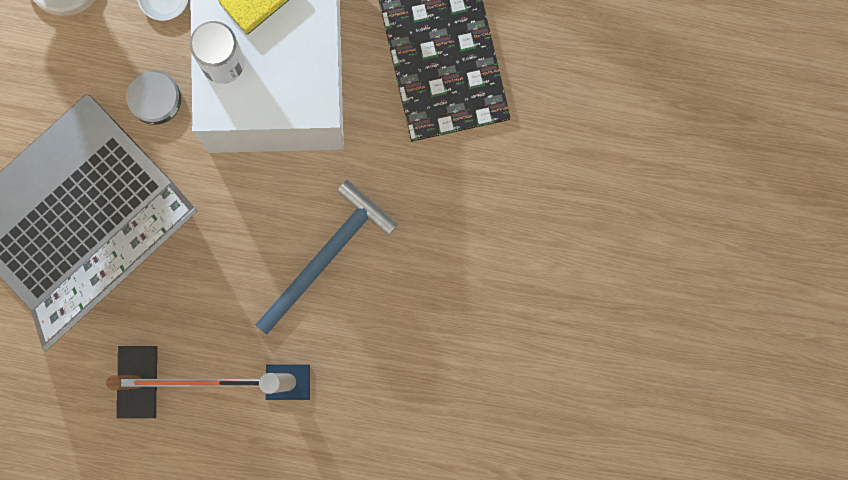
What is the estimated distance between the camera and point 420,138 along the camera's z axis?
2.279m

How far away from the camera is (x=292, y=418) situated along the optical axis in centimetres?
223.1

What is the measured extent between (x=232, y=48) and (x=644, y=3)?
0.740 metres

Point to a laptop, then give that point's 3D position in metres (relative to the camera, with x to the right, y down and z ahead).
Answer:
[81,216], at (-0.552, -0.038, 2.240)

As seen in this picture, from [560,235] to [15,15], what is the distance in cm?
96.4

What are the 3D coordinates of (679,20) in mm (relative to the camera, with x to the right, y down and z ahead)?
(425, -365, 2313)

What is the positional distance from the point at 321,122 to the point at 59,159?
472mm

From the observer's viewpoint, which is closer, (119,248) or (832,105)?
(119,248)

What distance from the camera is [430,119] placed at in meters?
2.268

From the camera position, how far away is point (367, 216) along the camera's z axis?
2.245 meters

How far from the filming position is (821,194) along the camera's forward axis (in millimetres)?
2291

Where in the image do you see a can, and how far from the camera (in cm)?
(217, 52), 195.6 cm

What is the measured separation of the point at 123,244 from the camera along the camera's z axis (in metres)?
2.168

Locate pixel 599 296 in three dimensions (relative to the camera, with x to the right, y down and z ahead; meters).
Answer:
(0.286, 0.092, 2.264)

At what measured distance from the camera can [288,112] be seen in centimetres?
207.4

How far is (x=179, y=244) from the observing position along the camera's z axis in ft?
7.391

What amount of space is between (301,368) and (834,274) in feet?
2.898
